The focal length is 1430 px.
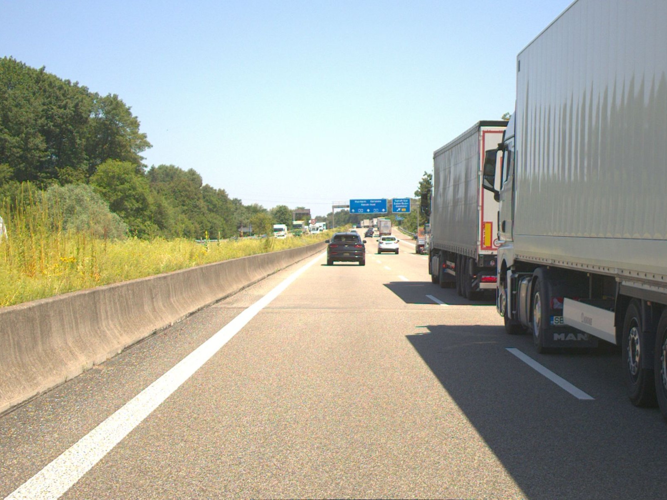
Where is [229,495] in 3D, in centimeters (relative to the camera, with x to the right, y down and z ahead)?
(-61, 142, 831)

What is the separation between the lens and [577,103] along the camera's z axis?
16077 millimetres

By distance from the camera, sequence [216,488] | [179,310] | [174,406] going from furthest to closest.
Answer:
[179,310] > [174,406] > [216,488]

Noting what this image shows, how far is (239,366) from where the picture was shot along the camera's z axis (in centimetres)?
1634

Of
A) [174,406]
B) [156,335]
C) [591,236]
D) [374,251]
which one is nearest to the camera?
[174,406]

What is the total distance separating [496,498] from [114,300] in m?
10.4

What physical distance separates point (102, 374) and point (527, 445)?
6.34m

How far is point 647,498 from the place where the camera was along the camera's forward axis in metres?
8.29

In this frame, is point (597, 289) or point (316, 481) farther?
point (597, 289)

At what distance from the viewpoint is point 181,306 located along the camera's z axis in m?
24.3

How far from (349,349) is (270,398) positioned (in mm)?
5635

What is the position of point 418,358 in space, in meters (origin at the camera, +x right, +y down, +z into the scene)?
(1.04, 1.33, 17.59)

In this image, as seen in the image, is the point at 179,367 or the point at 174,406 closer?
the point at 174,406

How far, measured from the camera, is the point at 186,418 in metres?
11.8

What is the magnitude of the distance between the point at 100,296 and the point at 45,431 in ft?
20.2

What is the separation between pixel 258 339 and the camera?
20379 millimetres

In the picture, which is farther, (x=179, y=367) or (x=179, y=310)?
(x=179, y=310)

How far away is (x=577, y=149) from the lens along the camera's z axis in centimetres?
1602

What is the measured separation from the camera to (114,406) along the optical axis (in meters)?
12.6

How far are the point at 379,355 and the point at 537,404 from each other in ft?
17.6

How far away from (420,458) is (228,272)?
24.3 meters

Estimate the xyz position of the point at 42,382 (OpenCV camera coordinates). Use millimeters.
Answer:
(-2646, 1196, 13035)

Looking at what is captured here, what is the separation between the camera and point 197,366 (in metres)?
16.3
